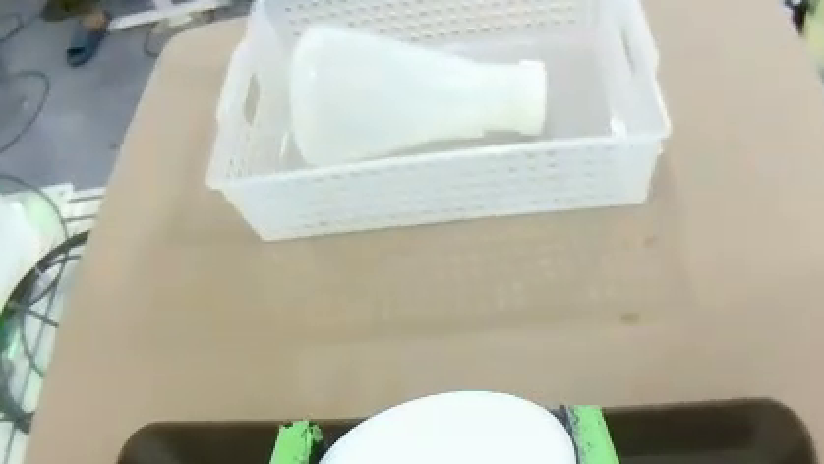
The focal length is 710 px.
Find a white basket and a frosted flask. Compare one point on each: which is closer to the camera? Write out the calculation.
White basket: pixel (561, 8), depth ≈ 53.5 cm
Frosted flask: pixel (368, 93), depth ≈ 44.7 cm
Comparison: 44.7 < 53.5
Closer: frosted flask
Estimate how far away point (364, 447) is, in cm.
14.3
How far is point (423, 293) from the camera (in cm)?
44.5
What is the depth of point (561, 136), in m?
0.49
